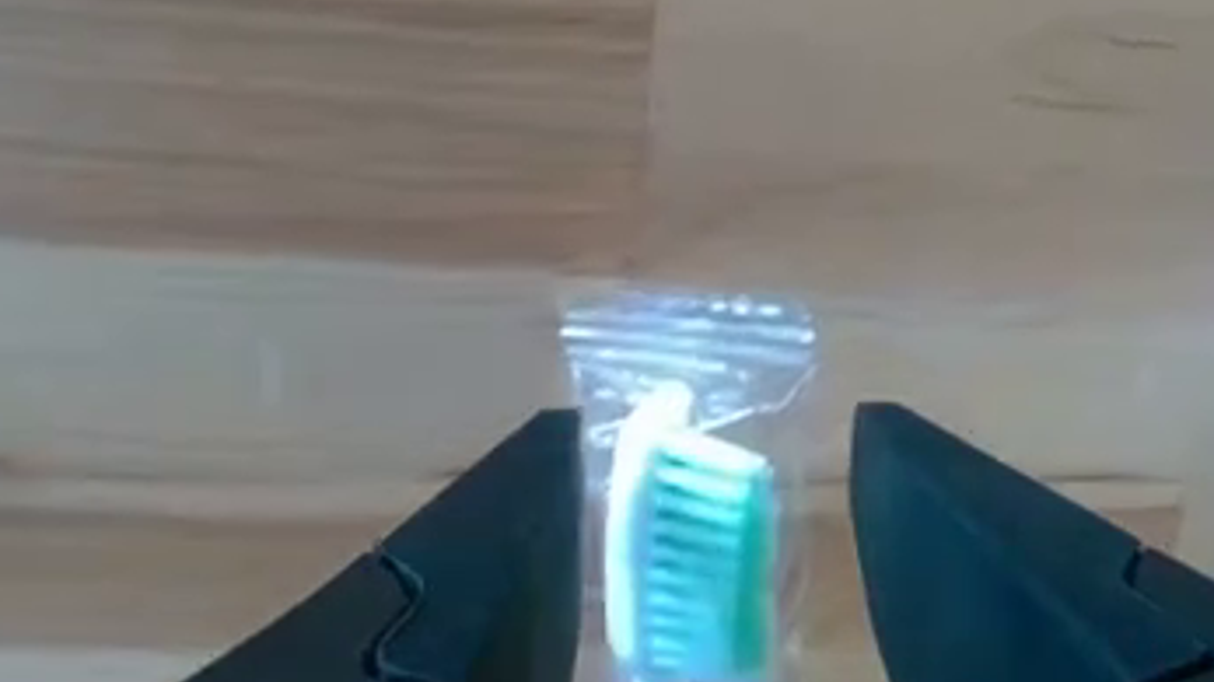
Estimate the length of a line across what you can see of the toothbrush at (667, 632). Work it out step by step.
True size ~ 1.7 cm
Edge pixels: (610, 631), (768, 636)
Size in the image = sqrt((768 - 610)**2 + (636 - 631)**2) = 158 px
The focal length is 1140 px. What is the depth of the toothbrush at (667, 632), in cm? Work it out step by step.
Distance = focal length * true size / size in the image = 1140 * 1.7 / 158 = 12.3 cm
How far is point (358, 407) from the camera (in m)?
0.12
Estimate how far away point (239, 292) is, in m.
0.12
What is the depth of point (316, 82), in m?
0.12
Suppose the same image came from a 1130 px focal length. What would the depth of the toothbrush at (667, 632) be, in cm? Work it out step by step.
Distance = focal length * true size / size in the image = 1130 * 1.7 / 158 = 12.2 cm
